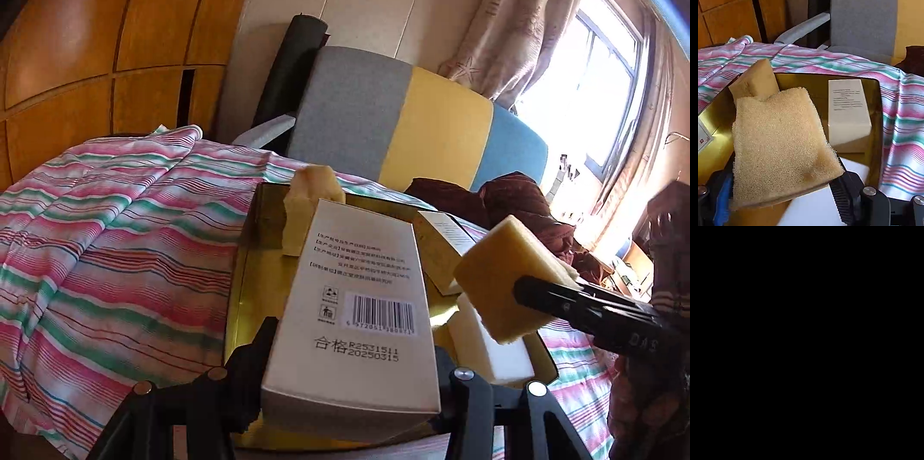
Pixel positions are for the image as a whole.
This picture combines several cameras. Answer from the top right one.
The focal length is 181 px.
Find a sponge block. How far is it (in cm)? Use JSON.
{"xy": [755, 80], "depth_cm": 28.2}
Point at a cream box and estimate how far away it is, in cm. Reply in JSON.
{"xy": [848, 112], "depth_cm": 20.3}
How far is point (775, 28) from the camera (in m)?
1.263
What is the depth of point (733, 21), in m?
0.977
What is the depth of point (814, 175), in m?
0.086
